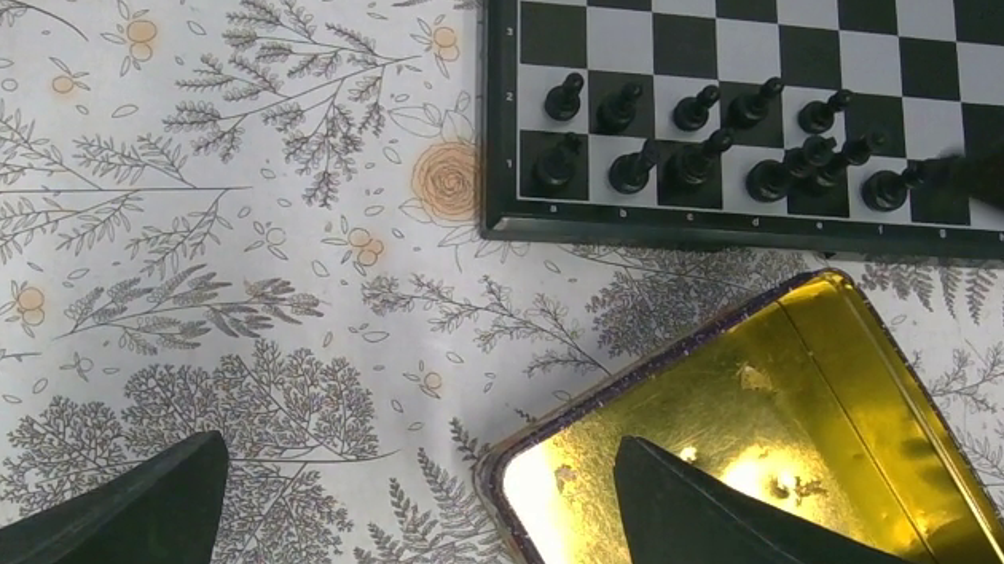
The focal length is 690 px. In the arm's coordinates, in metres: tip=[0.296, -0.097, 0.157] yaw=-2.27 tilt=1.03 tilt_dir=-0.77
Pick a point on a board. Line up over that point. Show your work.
Board: pixel (920, 42)
Going straight down, the gripper lands at: (388, 459)
Gap right in the image ≈ 0.259 m
Gap up in the image ≈ 0.203 m
Image right, in the arm's axes = (cos(yaw), sin(yaw)) = (cos(-2.27), sin(-2.27)) = (-0.644, -0.765)
Image up, in the arm's axes = (-sin(yaw), cos(yaw)) = (0.765, -0.644)
Move = gap right × image right + gap up × image up = 0.259 × (-0.644, -0.765) + 0.203 × (0.765, -0.644) = (-0.012, -0.329) m
Target = tip + move = (0.296, -0.097) + (-0.012, -0.329) = (0.284, -0.426) m
Length of the move = √((-0.012)² + (-0.329)²) = 0.329 m
Lined up before moving (within 0.02 m)? 0.329 ≥ 0.02, so no
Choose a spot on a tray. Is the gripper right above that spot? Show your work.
Tray: pixel (784, 400)
Going straight down, the gripper lands at: (388, 459)
Gap right in the image ≈ 0.184 m
Gap up in the image ≈ 0.027 m
Image right, in the arm's axes = (cos(yaw), sin(yaw)) = (cos(-2.27), sin(-2.27)) = (-0.644, -0.765)
Image up, in the arm's axes = (-sin(yaw), cos(yaw)) = (0.765, -0.644)
Move = gap right × image right + gap up × image up = 0.184 × (-0.644, -0.765) + 0.027 × (0.765, -0.644) = (-0.098, -0.158) m
Target = tip + move = (0.296, -0.097) + (-0.098, -0.158) = (0.198, -0.255) m
Length of the move = √((-0.098)² + (-0.158)²) = 0.186 m
Lined up (within 0.02 m)? 0.186 ≥ 0.02, so no
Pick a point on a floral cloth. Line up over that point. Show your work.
Floral cloth: pixel (118, 180)
Going straight down, the gripper lands at: (388, 459)
Gap right in the image ≈ -0.120 m
Gap up in the image ≈ 0.121 m
Image right, in the arm's axes = (cos(yaw), sin(yaw)) = (cos(-2.27), sin(-2.27)) = (-0.644, -0.765)
Image up, in the arm's axes = (-sin(yaw), cos(yaw)) = (0.765, -0.644)
Move = gap right × image right + gap up × image up = -0.120 × (-0.644, -0.765) + 0.121 × (0.765, -0.644) = (0.170, 0.014) m
Target = tip + move = (0.296, -0.097) + (0.170, 0.014) = (0.466, -0.083) m
Length of the move = √(0.170² + 0.014²) = 0.171 m
Lined up before moving (within 0.02 m)? 0.171 ≥ 0.02, so no
